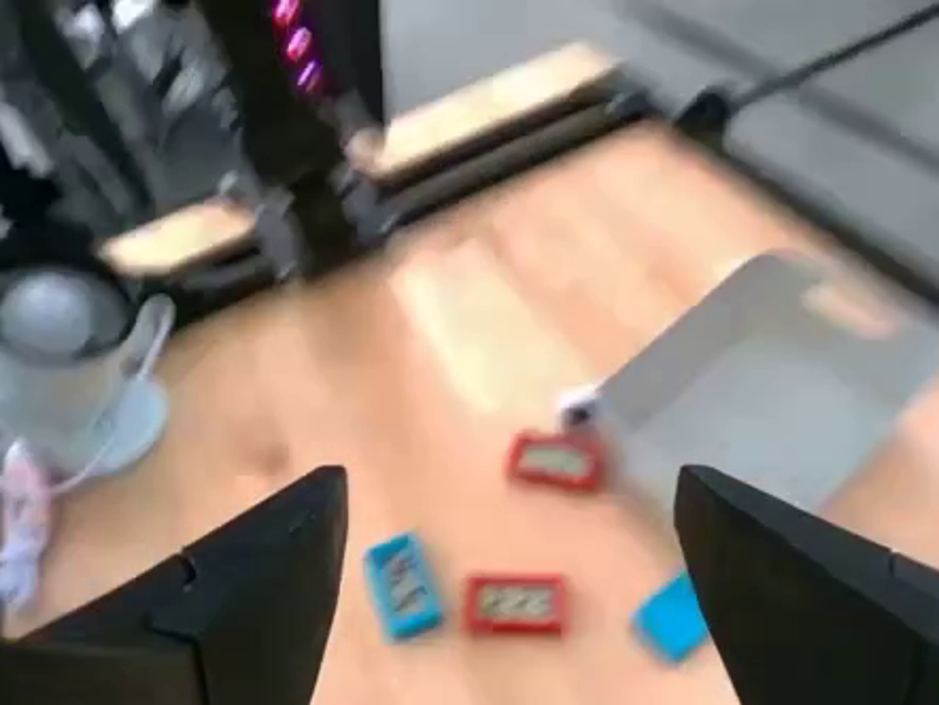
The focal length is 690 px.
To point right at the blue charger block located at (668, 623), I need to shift one hundred thirteen millimetres to the right and two hundred twenty-one millimetres down.
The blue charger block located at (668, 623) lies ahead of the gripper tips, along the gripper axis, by two hundred thirty-one millimetres.
